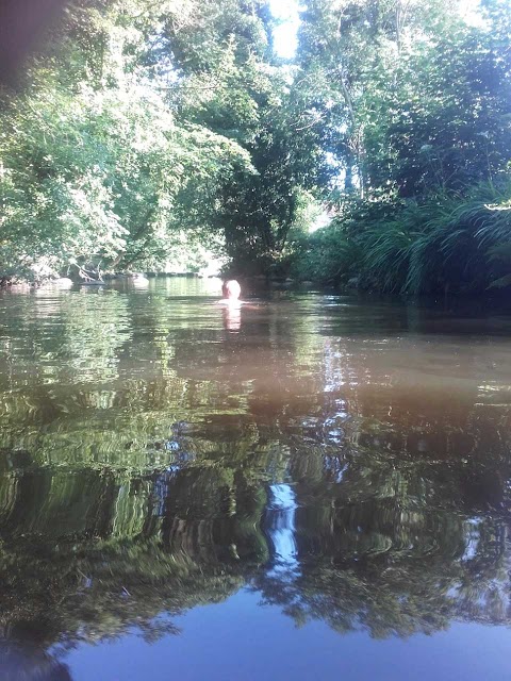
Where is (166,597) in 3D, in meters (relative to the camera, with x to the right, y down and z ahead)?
(-0.24, 0.69, 1.57)

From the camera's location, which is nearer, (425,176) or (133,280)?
(425,176)

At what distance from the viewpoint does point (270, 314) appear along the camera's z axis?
910cm

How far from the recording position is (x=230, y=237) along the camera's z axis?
26.1 m

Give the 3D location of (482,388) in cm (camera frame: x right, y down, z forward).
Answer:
(146, 31, 375)

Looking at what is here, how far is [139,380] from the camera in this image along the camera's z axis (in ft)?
13.5

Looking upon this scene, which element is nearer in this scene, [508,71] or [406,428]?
[406,428]

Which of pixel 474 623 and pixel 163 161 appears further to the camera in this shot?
pixel 163 161

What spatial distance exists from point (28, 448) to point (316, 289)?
1457cm

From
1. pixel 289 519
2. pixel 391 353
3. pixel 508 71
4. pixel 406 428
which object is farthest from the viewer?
pixel 508 71

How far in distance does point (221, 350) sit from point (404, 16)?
21.4 m

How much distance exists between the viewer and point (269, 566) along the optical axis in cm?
170

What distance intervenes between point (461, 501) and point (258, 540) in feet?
2.57

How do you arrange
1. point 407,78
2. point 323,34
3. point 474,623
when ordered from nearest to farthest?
point 474,623
point 407,78
point 323,34

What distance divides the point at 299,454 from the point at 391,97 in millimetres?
16407

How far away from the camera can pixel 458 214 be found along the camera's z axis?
11.8 m

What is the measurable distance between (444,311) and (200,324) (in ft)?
13.4

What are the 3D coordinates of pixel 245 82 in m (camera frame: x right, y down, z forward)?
(-0.38, -9.60, 21.73)

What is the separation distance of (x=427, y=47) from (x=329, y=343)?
44.0 ft

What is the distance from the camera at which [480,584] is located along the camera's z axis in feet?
5.25

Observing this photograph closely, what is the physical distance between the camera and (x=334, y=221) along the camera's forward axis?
18734 mm

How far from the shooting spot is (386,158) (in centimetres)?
1680

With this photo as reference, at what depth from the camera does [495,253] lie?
10398mm
